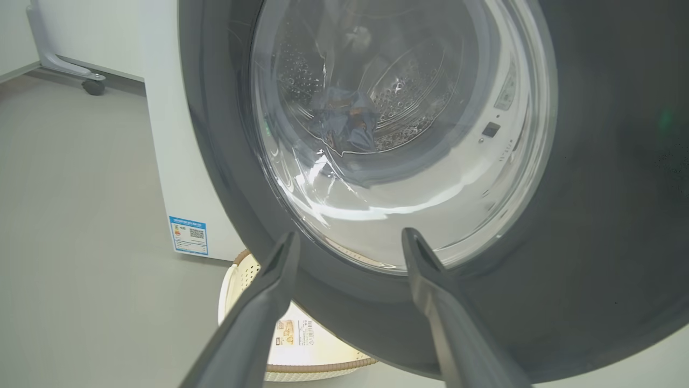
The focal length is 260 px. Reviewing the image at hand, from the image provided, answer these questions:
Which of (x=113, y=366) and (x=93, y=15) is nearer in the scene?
(x=113, y=366)

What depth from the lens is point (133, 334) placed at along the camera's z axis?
1.360ft

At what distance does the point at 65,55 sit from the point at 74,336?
2.995 feet

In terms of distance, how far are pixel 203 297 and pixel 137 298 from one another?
0.353ft

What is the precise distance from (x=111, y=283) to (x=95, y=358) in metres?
0.12

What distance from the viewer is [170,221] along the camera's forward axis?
46.6 centimetres

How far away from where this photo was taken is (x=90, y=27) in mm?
721

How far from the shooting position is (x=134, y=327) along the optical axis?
422mm

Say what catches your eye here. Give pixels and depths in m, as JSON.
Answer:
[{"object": "cream basket", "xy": [301, 337], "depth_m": 0.486}]

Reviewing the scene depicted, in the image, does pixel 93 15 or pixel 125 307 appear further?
pixel 93 15

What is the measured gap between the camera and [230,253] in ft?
1.76

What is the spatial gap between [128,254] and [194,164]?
24.7cm

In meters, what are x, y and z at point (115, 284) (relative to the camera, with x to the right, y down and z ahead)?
(-0.407, 0.139, 0.447)

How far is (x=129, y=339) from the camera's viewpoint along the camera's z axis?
0.41 m

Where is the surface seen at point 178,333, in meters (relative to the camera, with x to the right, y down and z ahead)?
(-0.289, 0.222, 0.444)

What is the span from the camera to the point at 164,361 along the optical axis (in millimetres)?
413

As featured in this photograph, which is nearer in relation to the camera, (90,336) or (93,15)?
(90,336)

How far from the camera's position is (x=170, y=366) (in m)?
0.41
